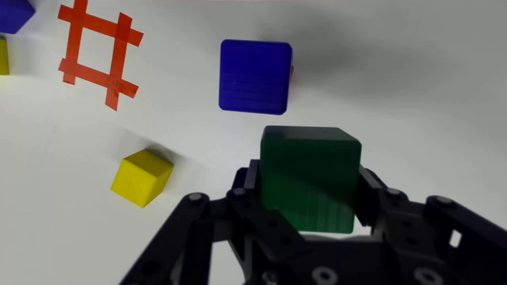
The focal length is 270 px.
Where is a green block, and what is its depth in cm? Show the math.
Location: (305, 166)
Edge pixels: (261, 176), (357, 181)
Apparent span = √((357 − 261)² + (181 − 176)²) = 96 px
Physical span ≈ 5.0 cm
Depth = focal length × physical span / apparent span = 270 × 5.0 / 96 = 14.1 cm
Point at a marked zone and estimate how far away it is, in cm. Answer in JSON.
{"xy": [95, 75], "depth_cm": 36.9}
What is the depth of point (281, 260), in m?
0.076
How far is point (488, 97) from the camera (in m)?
0.302
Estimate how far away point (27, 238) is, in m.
0.452
